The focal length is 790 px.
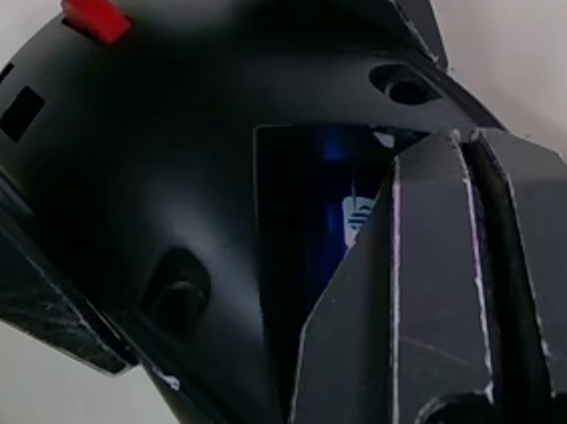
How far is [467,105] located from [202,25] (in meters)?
0.04

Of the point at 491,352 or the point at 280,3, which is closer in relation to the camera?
the point at 491,352

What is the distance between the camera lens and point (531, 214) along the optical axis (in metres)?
0.07

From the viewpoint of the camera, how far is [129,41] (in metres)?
0.12

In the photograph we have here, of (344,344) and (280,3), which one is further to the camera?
(280,3)

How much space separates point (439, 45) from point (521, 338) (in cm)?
6.5

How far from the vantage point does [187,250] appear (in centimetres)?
10.6

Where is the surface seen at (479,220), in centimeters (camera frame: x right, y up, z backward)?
(1.8, -0.1, -7.2)

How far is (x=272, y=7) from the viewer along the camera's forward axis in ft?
0.41

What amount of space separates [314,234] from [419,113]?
0.02 m

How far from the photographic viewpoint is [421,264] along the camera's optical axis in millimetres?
66

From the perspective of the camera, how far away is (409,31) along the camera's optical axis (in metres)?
0.12

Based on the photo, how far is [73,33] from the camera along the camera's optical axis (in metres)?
0.13

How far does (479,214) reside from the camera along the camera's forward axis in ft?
0.24

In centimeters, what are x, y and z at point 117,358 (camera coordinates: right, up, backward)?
(-2.0, -1.8, -10.5)

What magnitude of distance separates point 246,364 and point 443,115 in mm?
42

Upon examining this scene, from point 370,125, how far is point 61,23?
0.06 meters

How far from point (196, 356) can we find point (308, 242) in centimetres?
2.0

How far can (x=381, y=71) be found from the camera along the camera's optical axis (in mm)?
113

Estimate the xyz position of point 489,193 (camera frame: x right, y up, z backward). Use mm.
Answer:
(20, 2, -76)
